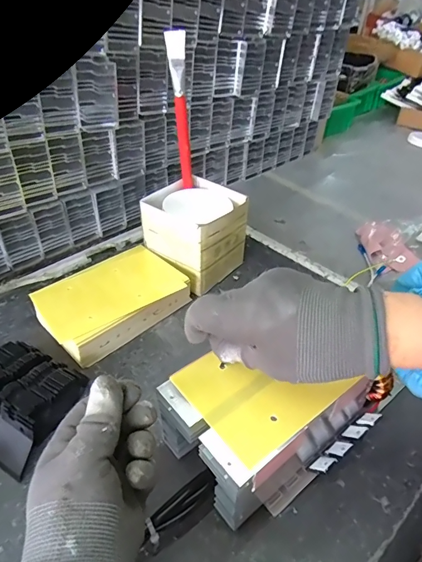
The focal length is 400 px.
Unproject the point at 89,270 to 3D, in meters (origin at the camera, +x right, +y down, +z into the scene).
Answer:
(-0.160, -0.014, 0.527)

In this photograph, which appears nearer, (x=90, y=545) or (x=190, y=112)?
(x=90, y=545)

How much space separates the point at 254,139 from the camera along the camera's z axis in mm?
817

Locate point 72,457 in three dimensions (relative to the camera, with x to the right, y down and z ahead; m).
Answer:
(-0.084, 0.108, 0.243)

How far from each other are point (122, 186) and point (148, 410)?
452mm

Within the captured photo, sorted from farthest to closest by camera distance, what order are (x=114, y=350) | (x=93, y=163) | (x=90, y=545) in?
(x=93, y=163) > (x=114, y=350) > (x=90, y=545)

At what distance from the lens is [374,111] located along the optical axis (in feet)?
4.429

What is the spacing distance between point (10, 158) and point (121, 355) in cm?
28.8

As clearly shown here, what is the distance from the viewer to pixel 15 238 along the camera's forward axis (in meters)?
0.572

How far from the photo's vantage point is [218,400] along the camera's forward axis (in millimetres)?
313

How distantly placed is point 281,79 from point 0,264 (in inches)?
24.39

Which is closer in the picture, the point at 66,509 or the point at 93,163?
the point at 66,509

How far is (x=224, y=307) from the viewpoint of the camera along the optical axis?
278mm

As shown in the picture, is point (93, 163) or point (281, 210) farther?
point (281, 210)

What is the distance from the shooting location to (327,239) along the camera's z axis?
0.683 metres

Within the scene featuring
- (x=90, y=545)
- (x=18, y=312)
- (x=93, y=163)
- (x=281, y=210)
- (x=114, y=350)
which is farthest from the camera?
(x=281, y=210)

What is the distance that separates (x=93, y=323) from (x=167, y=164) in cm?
35.7

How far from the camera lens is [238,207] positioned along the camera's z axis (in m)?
0.549

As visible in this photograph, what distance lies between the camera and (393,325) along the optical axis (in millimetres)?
261

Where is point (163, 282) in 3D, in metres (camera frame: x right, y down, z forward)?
(-0.061, 0.002, 0.508)

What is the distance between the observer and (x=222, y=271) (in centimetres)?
57.1

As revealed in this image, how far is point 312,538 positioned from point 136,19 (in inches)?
24.09

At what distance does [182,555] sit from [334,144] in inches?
40.81
